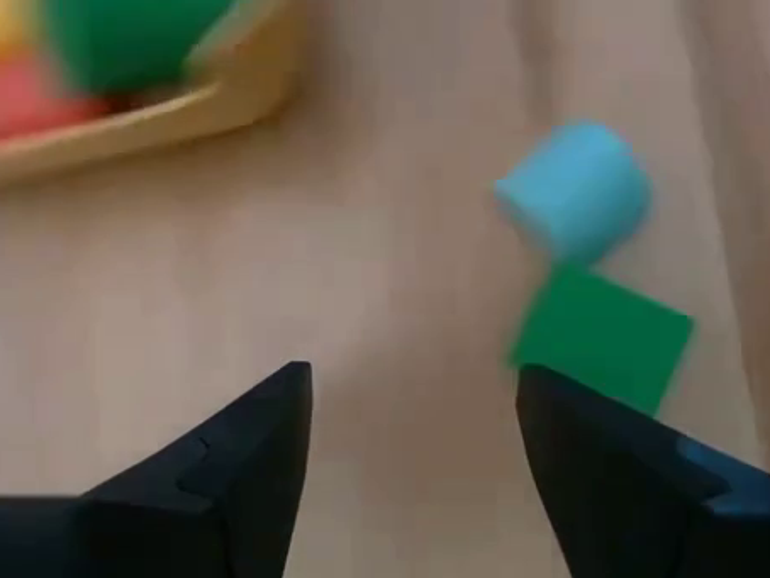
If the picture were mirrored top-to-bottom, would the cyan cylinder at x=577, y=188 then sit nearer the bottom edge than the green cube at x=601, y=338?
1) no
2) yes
2) yes
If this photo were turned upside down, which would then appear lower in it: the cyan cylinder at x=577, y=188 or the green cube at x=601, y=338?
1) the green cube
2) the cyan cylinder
2) the cyan cylinder
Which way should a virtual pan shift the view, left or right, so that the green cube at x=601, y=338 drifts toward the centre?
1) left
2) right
2) right
